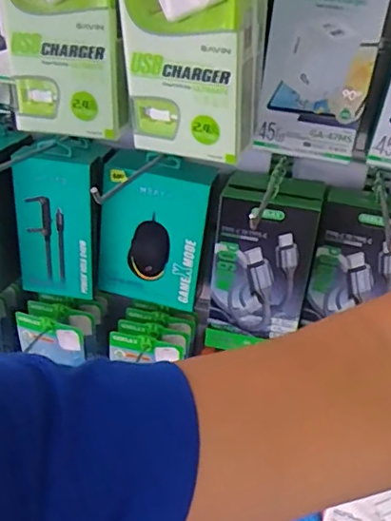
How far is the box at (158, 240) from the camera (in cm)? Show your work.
Edge pixels: (167, 156), (140, 300)
True size ≈ 15.9 cm
Apparent size = sqrt((167 - 140)^2 + (300 - 156)^2) = 147 px
Focal length ≈ 560 px
Depth = focal length * true size / apparent size = 560 * 15.9 / 147 = 60.6 cm
